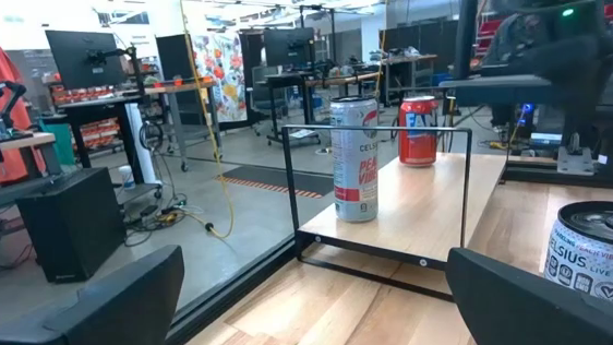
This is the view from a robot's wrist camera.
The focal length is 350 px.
- Give the lateral move that would center the gripper on the black lid located at (598, 218).
(A) left: 16 centimetres
(B) right: 16 centimetres
- B
- Give the lateral move that would center the gripper on the white can located at (352, 109).
(A) right: 7 centimetres
(B) left: 7 centimetres
- A
- Could you estimate how far the black lid located at (598, 218) is from the camera?
(A) 13 centimetres
(B) 19 centimetres
- B
- fingertips to the white can located at (352, 109), forward component along the approach axis only?
(A) 32 centimetres
(B) 9 centimetres
(C) 17 centimetres
- A
- Up or down relative to the camera picture to get the arm pointing at the white can located at (352, 109)?
(A) up
(B) down
- A
